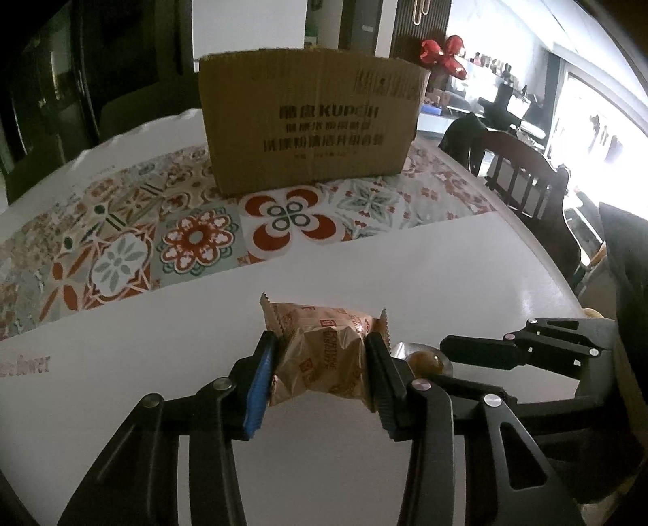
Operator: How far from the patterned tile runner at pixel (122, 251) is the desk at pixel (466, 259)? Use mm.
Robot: My estimate is 350 millimeters.
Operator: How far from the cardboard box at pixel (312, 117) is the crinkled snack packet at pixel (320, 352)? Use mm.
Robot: My estimate is 206 millimeters.
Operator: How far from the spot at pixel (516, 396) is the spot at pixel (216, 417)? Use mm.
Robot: My estimate is 210 millimeters.
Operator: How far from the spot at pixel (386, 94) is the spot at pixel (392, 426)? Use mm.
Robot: My estimate is 269 millimeters.
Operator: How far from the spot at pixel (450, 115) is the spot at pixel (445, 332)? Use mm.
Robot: My estimate is 2880 millimeters.
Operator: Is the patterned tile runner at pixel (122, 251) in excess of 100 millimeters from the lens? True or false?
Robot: True.
